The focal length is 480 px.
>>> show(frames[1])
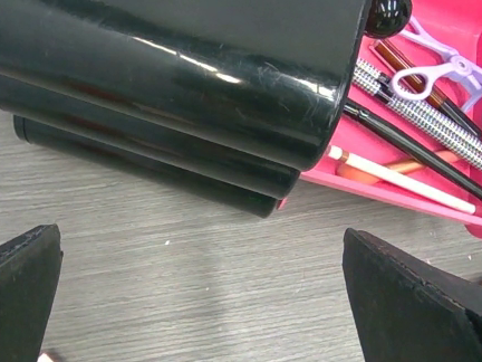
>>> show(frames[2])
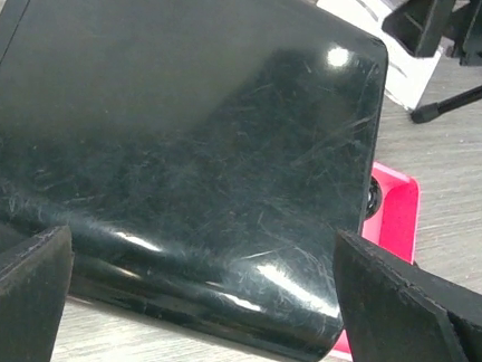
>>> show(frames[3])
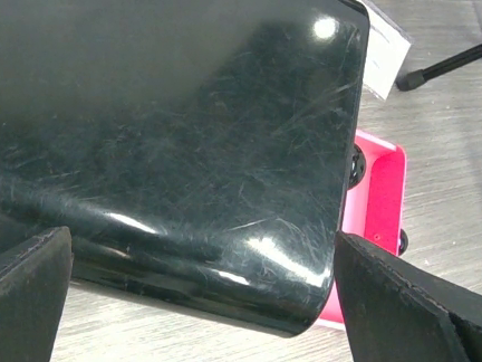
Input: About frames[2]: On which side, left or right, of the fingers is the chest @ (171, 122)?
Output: left
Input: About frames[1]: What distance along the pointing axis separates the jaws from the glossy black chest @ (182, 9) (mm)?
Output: 109
